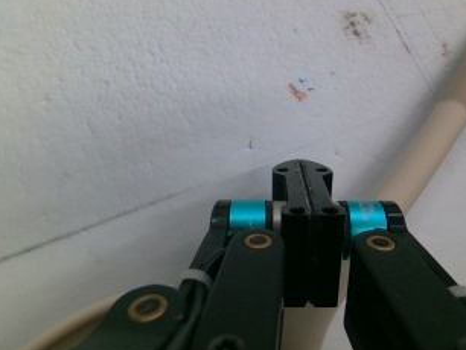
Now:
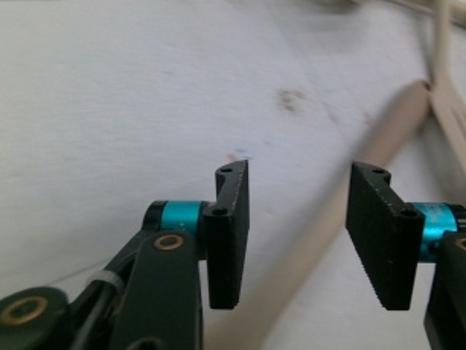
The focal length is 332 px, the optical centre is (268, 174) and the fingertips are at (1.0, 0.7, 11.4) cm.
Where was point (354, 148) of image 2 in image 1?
[431, 84]
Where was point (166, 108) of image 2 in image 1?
[214, 29]
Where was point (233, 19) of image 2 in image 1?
out of view
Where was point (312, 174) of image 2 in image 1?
[386, 112]
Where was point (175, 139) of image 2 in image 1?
[227, 65]
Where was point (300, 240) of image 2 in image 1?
[375, 186]
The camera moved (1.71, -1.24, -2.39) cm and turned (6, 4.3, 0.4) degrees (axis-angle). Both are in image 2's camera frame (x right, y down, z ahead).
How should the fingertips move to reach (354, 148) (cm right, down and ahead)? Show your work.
Match in image 1: (431, 84)
Lens distortion: small
With the camera's turn undone = (431, 84) rotated by (-6, -4.3, -0.4) degrees = (397, 122)
Shift in x = 397 − 354 = 43 px
Pixels from centre = 397 − 268 = 129 px
Depth = (focal length × move right − pixels from centre × move ahead) ÷ shift = (332 × 1.71 − 129 × (-2.39)) ÷ 43 = (567.72 − (-308.31)) ÷ 43 = 876.03 ÷ 43 = 20.4 cm
Right of the camera = (x − centre x) × depth ÷ focal length = (354 − 268) × 20.4 ÷ 332 = 5.3 cm
Down from the camera = (y − centre y) × depth ÷ focal length = (148 − 174) × 20.4 ÷ 332 = -1.6 cm
Offset = (right, down, depth) − fingertips = (5.3, -1.6, 20.4) − (1.0, 0.7, 11.4) = (4.3, -2.3, 9.0) cm
Between the fingers? no
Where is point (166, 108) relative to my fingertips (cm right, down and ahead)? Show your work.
Match in image 1: (214, 29)
Lens distortion: small
With the camera's turn undone = (214, 29) rotated by (-6, -4.3, -0.4) degrees = (190, 67)
Shift in y = 67 − 108 = -41 px
Pixels from centre = 67 − 174 = -107 px
Depth = (focal length × move down − pixels from centre × move ahead) ÷ shift = (332 × (-1.24) − (-107) × (-2.39)) ÷ (-41) = (-411.68 − 255.73) ÷ (-41) = -667.41 ÷ (-41) = 16.3 cm
Right of the camera = (x − centre x) × depth ÷ focal length = (166 − 268) × 16.3 ÷ 332 = -5.0 cm
Down from the camera = (y − centre y) × depth ÷ focal length = (108 − 174) × 16.3 ÷ 332 = -3.2 cm
Offset = (right, down, depth) − fingertips = (-5.0, -3.2, 16.3) − (1.0, 0.7, 11.4) = (-6.0, -3.9, 4.9) cm
Between the fingers? no
